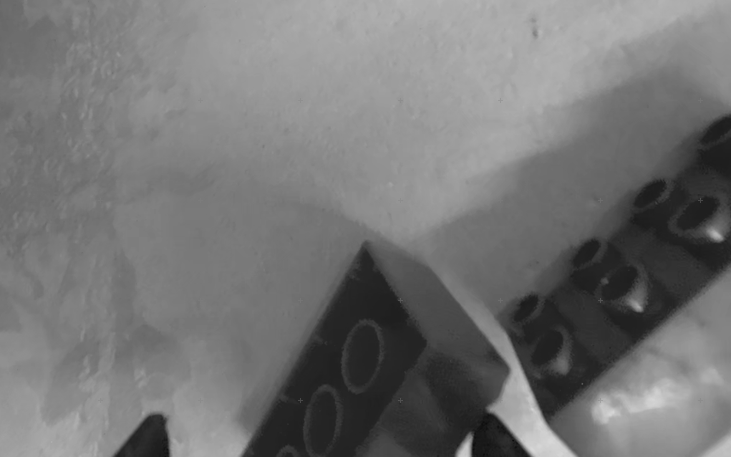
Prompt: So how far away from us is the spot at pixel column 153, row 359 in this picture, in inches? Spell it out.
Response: Five inches

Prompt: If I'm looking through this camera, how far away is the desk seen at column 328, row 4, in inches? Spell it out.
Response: Four inches

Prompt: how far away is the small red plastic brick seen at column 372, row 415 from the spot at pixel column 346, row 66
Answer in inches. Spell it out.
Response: Three inches

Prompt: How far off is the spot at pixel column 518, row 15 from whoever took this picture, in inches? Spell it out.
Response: Four inches

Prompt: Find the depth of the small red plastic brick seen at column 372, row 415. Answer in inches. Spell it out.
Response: Four inches

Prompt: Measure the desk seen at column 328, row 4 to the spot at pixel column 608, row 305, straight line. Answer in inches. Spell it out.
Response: Three inches

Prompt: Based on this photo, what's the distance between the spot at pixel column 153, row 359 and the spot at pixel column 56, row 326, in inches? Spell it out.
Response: One inch

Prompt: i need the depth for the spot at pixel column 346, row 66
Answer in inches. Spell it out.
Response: Four inches

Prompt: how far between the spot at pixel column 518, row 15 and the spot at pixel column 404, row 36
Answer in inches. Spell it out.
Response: One inch

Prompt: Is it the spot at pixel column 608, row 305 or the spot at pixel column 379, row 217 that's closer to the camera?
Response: The spot at pixel column 608, row 305

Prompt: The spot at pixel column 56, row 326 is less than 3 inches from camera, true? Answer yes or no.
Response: No

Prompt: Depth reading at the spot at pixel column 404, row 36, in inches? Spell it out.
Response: Four inches

